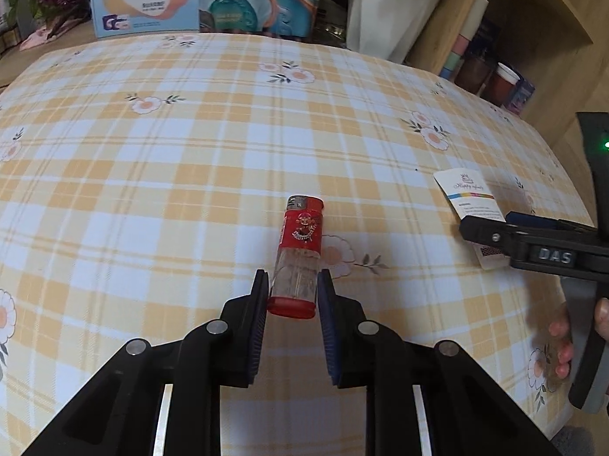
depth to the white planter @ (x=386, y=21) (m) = 0.366
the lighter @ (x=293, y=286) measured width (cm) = 2.1
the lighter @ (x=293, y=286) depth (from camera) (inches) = 4.5
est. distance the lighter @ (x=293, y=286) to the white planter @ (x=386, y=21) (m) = 0.467
